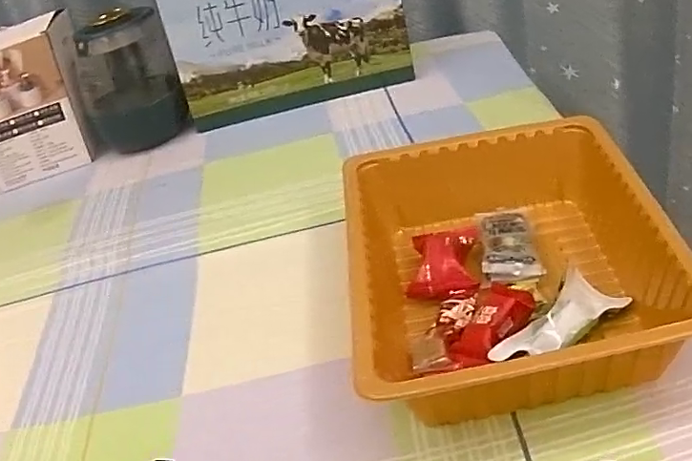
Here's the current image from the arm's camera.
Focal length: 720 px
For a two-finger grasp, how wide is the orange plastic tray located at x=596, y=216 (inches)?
Roughly 8.5 inches.
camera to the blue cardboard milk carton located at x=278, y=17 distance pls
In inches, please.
Roughly 30.2 inches.
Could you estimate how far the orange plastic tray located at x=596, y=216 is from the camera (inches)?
Roughly 21.7 inches.
